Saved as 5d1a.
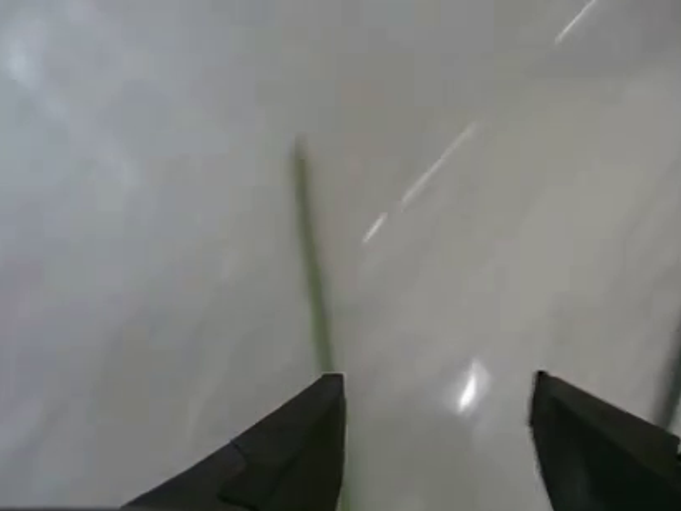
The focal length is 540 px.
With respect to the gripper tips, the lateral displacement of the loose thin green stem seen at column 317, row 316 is 4 cm left.
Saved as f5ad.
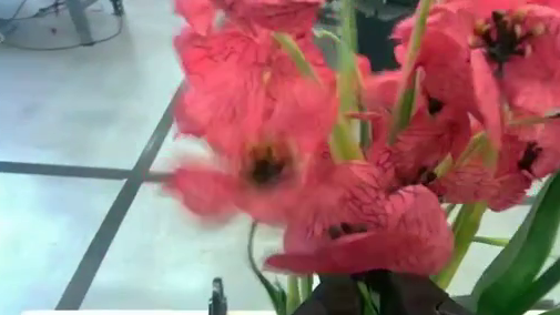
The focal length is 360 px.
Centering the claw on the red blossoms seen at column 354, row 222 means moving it 0 cm left and 2 cm up.
